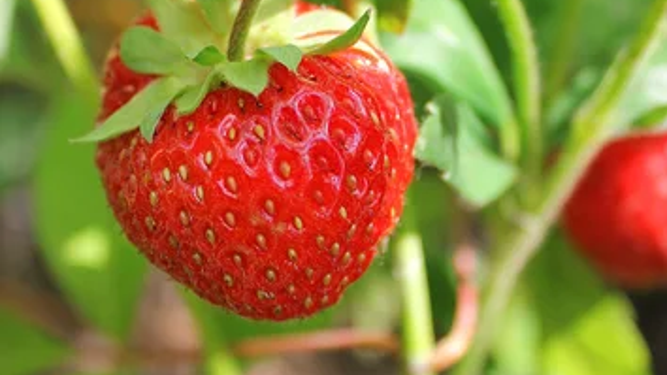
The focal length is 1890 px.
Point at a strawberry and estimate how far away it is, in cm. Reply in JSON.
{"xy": [257, 161], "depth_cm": 16.5}
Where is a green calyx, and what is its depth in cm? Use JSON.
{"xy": [208, 46], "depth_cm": 16.8}
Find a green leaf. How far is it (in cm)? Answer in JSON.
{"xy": [603, 370], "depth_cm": 25.4}
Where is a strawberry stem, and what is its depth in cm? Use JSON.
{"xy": [554, 191], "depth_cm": 19.8}
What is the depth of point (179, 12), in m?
0.173
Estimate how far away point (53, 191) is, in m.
0.252
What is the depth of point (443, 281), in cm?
22.7
